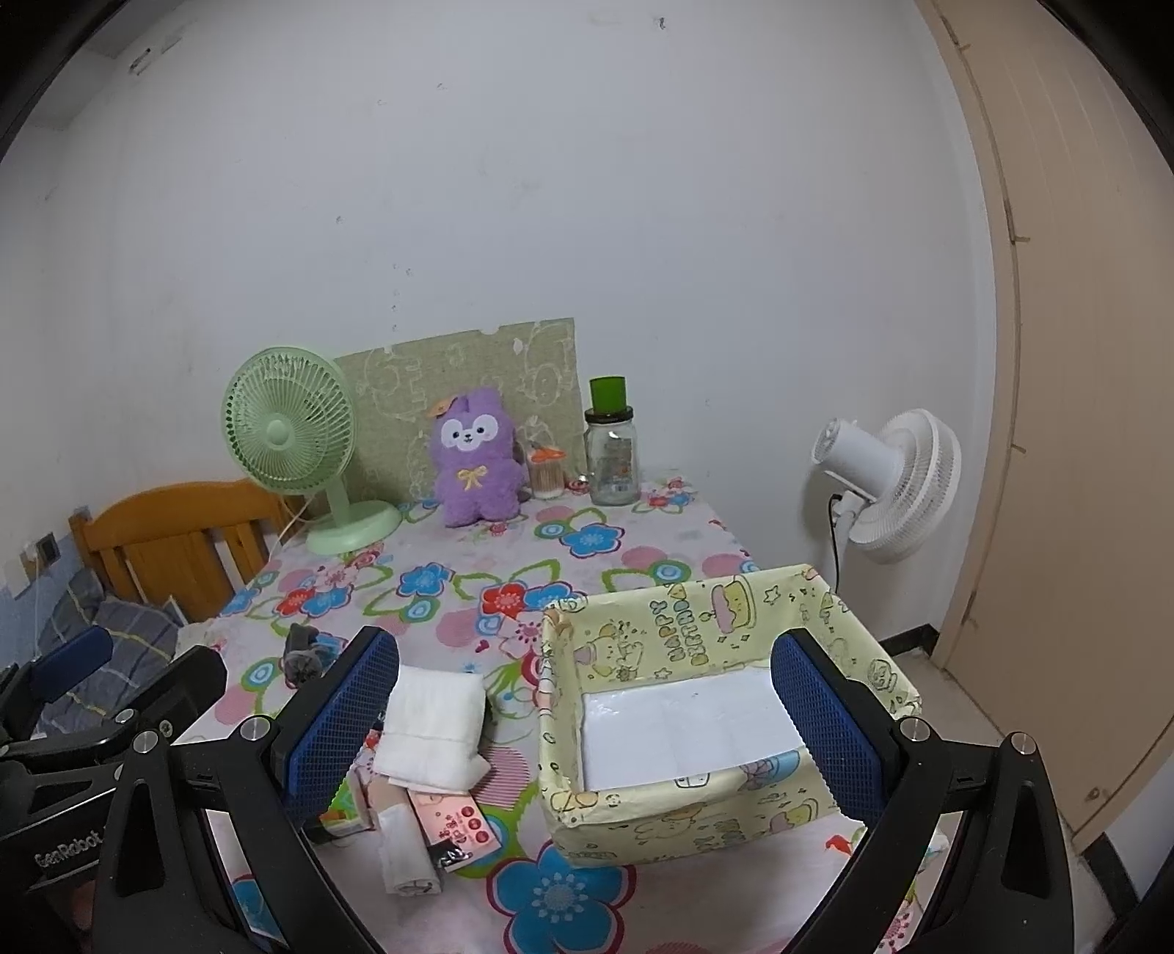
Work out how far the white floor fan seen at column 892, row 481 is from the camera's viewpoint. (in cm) 64.5 centimetres
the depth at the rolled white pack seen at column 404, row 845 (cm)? 20.3 centimetres
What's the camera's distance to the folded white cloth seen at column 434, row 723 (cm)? 26.5 centimetres
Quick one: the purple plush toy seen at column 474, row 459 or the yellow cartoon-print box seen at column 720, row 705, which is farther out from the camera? the purple plush toy
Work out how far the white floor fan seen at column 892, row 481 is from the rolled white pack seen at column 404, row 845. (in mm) 817 millimetres
